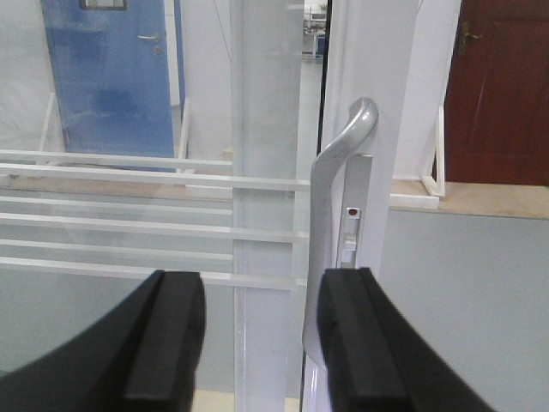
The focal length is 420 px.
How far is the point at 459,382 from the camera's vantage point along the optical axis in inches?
3.13

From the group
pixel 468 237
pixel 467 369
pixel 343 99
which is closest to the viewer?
pixel 343 99

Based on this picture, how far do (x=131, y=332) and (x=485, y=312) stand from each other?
6.566 ft

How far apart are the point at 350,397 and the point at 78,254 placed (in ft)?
1.80

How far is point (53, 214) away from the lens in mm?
538

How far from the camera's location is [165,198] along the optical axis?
515 mm

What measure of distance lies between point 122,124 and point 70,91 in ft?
0.21

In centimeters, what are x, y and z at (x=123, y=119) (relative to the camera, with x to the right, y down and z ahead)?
(-16.3, -8.0, 48.5)

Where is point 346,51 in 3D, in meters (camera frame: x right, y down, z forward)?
(0.077, -0.133, 0.410)

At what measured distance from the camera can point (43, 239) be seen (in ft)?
1.81

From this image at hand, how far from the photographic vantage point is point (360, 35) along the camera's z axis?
0.40m

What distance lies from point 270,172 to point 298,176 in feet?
0.11

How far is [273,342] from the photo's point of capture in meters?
0.56

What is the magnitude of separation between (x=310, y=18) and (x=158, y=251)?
0.33m

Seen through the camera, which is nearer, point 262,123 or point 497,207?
point 262,123

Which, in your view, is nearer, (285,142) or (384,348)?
(384,348)

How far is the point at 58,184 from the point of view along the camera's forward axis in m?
0.52

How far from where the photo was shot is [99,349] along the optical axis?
80mm

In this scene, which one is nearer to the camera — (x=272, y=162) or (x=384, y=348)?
(x=384, y=348)

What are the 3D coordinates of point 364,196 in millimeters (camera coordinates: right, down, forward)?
(109, 8, 471)

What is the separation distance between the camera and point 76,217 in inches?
21.06

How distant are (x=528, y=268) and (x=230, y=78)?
2.18 m

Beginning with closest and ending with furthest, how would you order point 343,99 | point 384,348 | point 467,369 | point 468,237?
point 384,348 → point 343,99 → point 467,369 → point 468,237
